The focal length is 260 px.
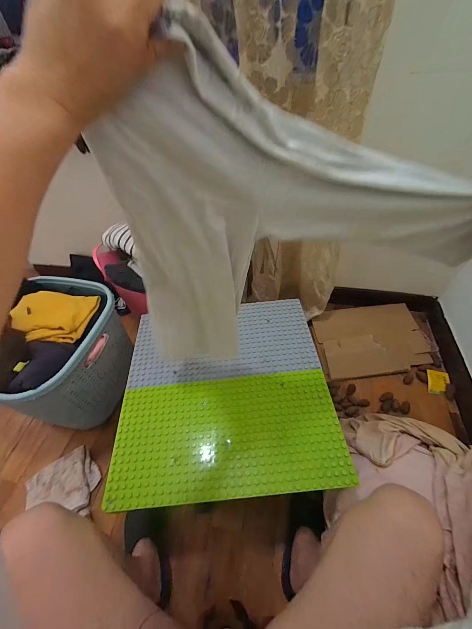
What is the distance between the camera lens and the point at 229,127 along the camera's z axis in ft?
0.901

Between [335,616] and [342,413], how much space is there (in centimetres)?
60.3

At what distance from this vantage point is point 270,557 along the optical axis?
2.187ft

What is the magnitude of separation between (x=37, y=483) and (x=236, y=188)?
1.002 meters

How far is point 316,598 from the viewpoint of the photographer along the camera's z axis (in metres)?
0.389

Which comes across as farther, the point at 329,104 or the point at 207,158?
the point at 329,104

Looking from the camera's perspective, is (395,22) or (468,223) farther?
(395,22)

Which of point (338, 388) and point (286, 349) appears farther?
point (338, 388)

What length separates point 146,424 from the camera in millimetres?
609

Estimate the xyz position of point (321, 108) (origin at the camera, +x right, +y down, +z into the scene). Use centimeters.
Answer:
(19.7, -47.4, 59.7)

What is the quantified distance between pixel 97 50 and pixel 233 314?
1.250 ft

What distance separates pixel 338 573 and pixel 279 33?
0.980 metres

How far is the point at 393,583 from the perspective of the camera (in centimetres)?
34.4

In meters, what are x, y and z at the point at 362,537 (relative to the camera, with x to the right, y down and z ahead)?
(0.193, 0.341, 0.397)

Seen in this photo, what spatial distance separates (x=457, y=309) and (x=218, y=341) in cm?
91.3

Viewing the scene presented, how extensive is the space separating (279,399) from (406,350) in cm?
67.6

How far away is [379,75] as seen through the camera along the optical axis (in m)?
0.948

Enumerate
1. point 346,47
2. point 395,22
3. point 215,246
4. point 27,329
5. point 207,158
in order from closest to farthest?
point 207,158
point 215,246
point 346,47
point 27,329
point 395,22

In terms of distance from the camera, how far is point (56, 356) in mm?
652

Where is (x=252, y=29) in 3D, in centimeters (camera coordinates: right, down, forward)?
(3.3, -56.9, 51.9)

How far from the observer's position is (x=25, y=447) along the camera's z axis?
2.955ft

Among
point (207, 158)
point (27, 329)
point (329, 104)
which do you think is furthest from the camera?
point (27, 329)

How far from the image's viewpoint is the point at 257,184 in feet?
1.062
